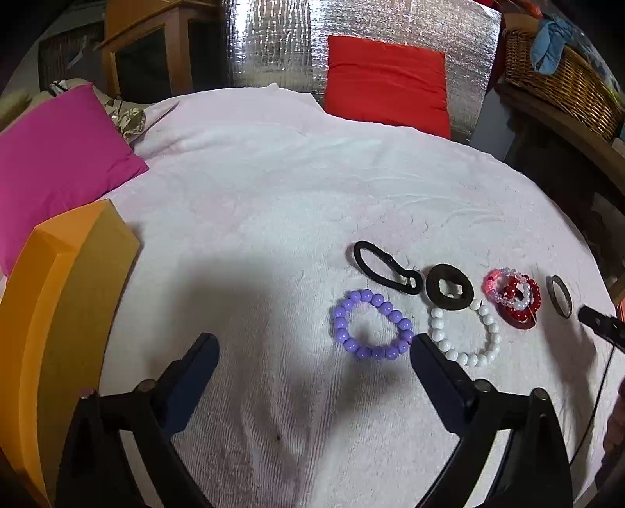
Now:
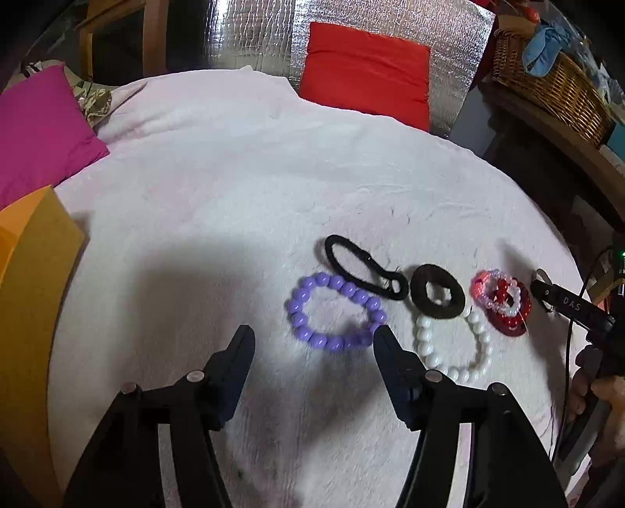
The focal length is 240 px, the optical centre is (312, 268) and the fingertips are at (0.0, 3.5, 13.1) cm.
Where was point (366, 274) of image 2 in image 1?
[388, 273]
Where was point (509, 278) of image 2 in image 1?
[518, 276]
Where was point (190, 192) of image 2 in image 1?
[233, 206]
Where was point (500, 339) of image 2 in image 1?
[509, 331]
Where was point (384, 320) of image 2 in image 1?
[405, 314]
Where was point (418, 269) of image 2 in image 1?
[434, 268]
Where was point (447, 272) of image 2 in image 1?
[459, 270]
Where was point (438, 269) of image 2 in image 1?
[451, 268]
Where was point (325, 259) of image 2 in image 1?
[354, 261]
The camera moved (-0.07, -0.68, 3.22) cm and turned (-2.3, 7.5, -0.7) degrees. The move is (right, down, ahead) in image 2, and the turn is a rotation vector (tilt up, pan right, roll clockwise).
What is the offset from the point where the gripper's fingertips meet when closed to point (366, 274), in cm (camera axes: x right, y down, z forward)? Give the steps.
Match in image 1: (388, 273)
Lens distortion: too large to triangulate
Estimated depth ≈ 16.5 cm
Right of the camera = (x - centre x) × depth / focal length = (366 - 312) × 16.5 / 240 = 3.7 cm
Down from the camera = (y - centre y) × depth / focal length = (274 - 268) × 16.5 / 240 = 0.4 cm
From the fingertips = (right, down, depth) - fingertips = (3.7, 0.4, 16.5) - (0.0, 3.5, 13.1) = (3.7, -3.1, 3.4) cm
Would closing now pinch that exact spot? no
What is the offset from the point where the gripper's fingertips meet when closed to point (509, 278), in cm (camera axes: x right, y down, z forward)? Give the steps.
Match in image 1: (518, 276)
Lens distortion: too large to triangulate
Estimated depth ≈ 16.6 cm
Right of the camera ≈ 18.2 cm
Down from the camera ≈ 1.0 cm
From the fingertips = (right, down, depth) - fingertips = (18.2, 1.0, 16.6) - (0.0, 3.5, 13.1) = (18.2, -2.5, 3.5) cm
Would closing now pinch that exact spot? no
